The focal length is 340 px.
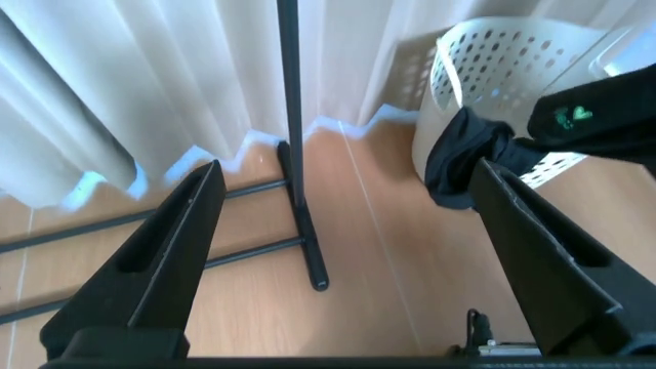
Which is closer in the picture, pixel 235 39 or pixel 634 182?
pixel 235 39

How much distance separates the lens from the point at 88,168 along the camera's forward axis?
2.799 feet

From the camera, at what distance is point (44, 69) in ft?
1.775

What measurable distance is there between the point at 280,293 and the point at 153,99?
507mm

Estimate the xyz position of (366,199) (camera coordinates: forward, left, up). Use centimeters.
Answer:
(90.3, -10.9, -4.5)

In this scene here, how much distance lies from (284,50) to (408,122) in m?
0.690

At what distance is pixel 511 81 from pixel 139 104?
0.911m

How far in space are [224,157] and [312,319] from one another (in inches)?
18.17

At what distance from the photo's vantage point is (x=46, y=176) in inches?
30.89

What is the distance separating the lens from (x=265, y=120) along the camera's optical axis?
0.887 metres

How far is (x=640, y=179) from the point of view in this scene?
968mm

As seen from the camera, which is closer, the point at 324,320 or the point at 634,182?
the point at 324,320

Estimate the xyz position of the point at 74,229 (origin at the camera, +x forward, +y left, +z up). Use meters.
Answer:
(0.822, 0.618, -0.116)

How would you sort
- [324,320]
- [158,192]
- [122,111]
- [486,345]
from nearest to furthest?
[486,345], [122,111], [324,320], [158,192]

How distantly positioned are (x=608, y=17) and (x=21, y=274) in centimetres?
154.1

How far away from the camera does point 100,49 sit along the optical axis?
1.836 feet

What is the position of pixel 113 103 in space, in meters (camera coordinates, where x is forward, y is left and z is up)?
(0.635, 0.402, 0.150)

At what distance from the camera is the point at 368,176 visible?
935mm

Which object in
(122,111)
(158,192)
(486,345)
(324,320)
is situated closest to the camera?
(486,345)

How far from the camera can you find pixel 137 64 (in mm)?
625

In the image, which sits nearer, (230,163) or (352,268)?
(352,268)

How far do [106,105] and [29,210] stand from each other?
0.467 m

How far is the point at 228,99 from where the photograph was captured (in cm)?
77.4
